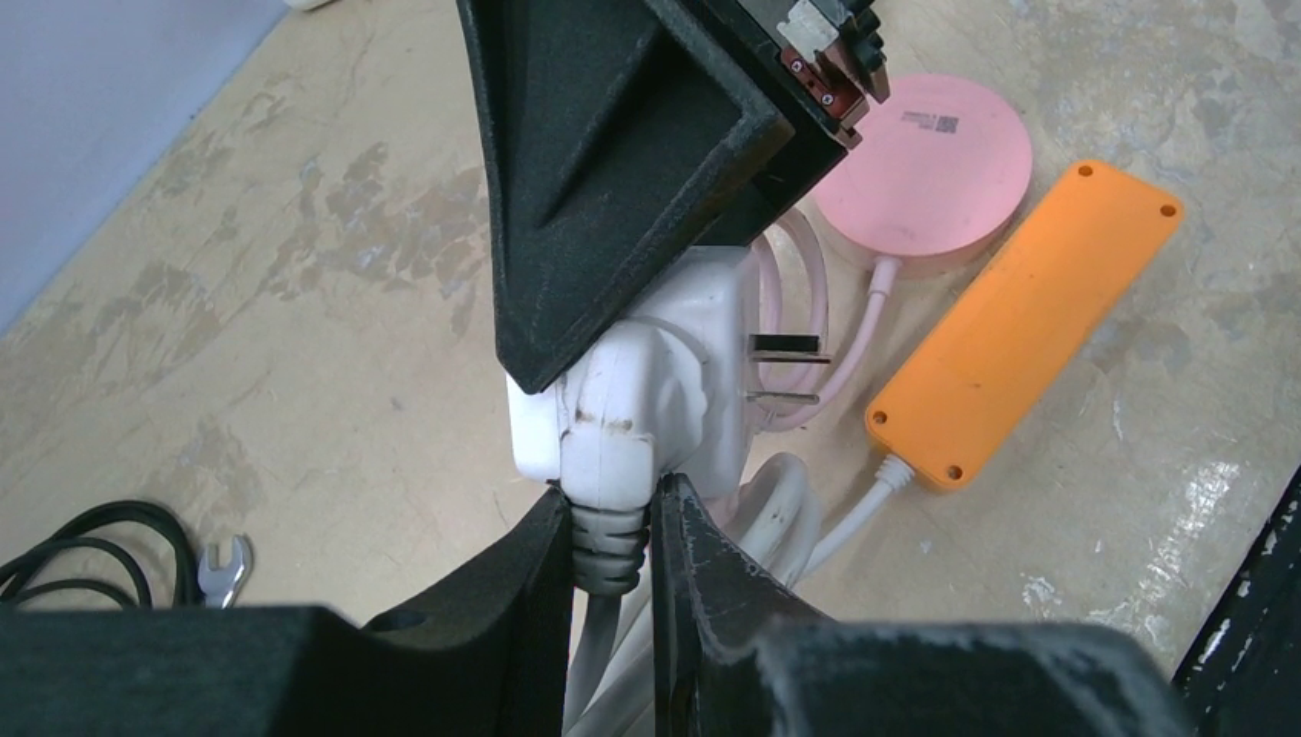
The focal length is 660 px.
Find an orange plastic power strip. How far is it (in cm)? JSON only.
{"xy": [964, 390], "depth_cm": 27.2}
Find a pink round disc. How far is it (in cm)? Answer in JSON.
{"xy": [924, 191], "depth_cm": 31.0}
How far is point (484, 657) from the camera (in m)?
0.062
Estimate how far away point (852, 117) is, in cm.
15.0
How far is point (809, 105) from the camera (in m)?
0.134
